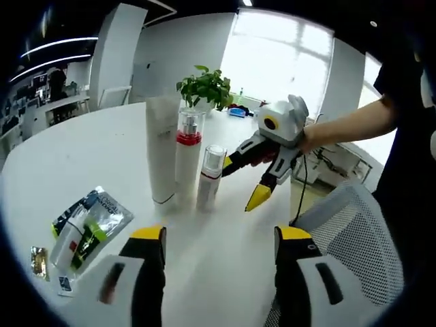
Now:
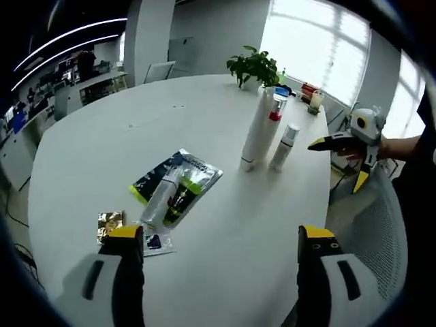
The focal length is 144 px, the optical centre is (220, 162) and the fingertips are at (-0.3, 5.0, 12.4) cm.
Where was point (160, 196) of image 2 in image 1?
[63, 240]
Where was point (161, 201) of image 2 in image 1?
[63, 245]
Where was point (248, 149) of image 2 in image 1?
[154, 187]
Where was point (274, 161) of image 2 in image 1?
[199, 200]
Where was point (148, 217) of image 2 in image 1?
[55, 261]
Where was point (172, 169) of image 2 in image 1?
[78, 211]
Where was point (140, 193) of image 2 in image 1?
[57, 232]
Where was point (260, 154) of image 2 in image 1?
[183, 191]
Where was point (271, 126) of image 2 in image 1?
[186, 153]
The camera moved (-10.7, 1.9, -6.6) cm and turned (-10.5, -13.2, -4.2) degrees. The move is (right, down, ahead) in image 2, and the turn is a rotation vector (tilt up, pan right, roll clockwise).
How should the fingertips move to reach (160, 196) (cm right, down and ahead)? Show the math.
Same point in image 1: (63, 240)
Lens distortion: too large to triangulate
Depth by eye ≈ 20.9 cm
Right of the camera ≈ -9.5 cm
Down from the camera ≈ 5.3 cm
From the fingertips = (right, down, depth) − fingertips = (-9.5, 5.3, 20.9) − (-0.3, 5.0, 12.4) = (-9.2, 0.3, 8.5) cm
Is that point where the fingertips would close? no
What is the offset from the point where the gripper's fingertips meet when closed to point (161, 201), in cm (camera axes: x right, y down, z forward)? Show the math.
Same point in image 1: (63, 245)
Lens distortion: too large to triangulate
Depth by eye ≈ 20.5 cm
Right of the camera ≈ -9.3 cm
Down from the camera ≈ 6.0 cm
From the fingertips = (right, down, depth) − fingertips = (-9.3, 6.0, 20.5) − (-0.3, 5.0, 12.4) = (-9.0, 1.0, 8.1) cm
Is that point where the fingertips would close? no
